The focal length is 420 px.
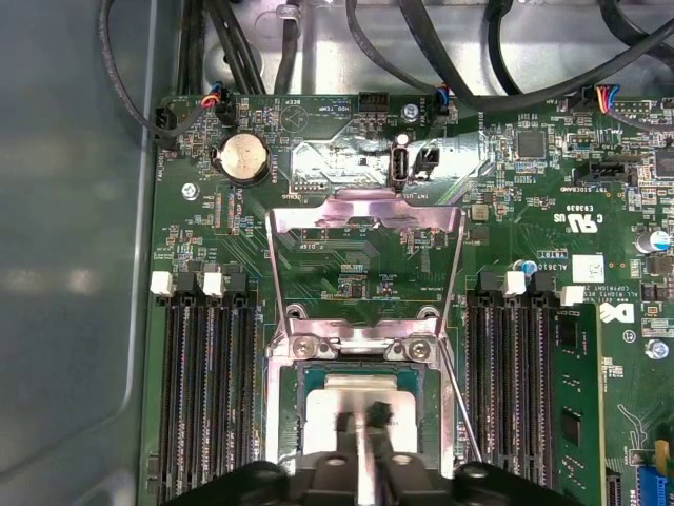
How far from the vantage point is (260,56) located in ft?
0.670

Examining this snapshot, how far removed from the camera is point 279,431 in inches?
6.69

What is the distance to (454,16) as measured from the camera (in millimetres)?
200

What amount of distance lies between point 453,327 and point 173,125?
0.147 m

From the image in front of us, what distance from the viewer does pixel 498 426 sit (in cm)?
16.6

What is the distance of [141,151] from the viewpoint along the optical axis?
176 mm

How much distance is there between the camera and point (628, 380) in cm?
16.9

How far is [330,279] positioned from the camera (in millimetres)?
176

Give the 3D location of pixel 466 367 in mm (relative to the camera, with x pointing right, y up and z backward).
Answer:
(53, -44, -170)

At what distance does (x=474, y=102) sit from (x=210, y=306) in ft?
0.435

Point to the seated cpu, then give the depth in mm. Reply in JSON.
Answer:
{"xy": [402, 419], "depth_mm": 162}

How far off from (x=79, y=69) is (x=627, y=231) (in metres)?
0.216

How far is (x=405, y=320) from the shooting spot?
0.168 m

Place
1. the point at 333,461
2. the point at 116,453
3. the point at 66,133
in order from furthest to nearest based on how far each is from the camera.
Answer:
1. the point at 116,453
2. the point at 66,133
3. the point at 333,461

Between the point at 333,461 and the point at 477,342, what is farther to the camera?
the point at 477,342

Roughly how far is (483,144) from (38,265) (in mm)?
169

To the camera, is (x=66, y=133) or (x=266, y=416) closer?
(x=66, y=133)

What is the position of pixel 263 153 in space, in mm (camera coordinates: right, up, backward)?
(-30, 44, -175)
